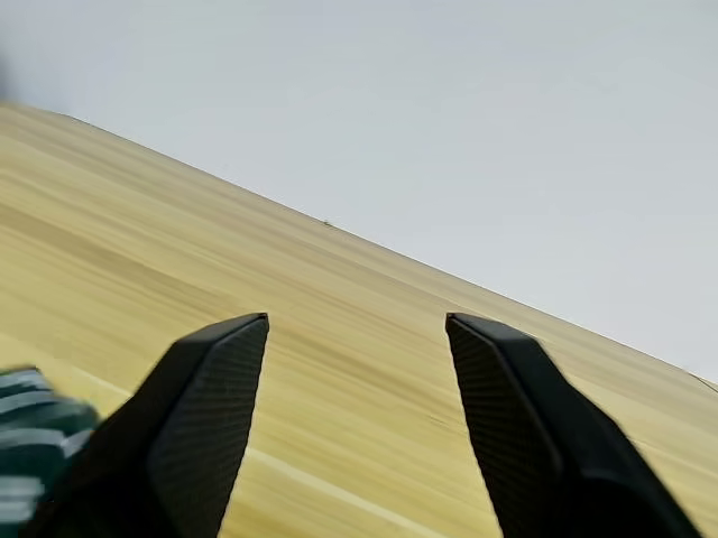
Q1. Measure the spot at pixel (187, 94) to the spot at pixel (692, 179), straight line. (Unit: millimetres)
A1. 813

Q2. How far off is the spot at pixel (187, 94) from whoever took this picture? (Unit: millimetres)
A2. 597

Q3. i need the depth for the spot at pixel (692, 179)
(Unit: millimetres)
A3. 489

Q4. I'd like the distance from the camera to the spot at pixel (453, 42). (Unit: millimetres)
A4. 496

Q5. Now find how far the spot at pixel (505, 276) is from the spot at pixel (288, 342). (Unit: millimetres)
A5. 462

Q6. Which is the more faraway one, the spot at pixel (288, 342) or the spot at pixel (460, 107)?
A6. spot at pixel (460, 107)

Q7. Taking depth into account, what's the distance between the spot at pixel (453, 42) and the spot at pixel (596, 287)? (Unit: millimetres)
A7. 453

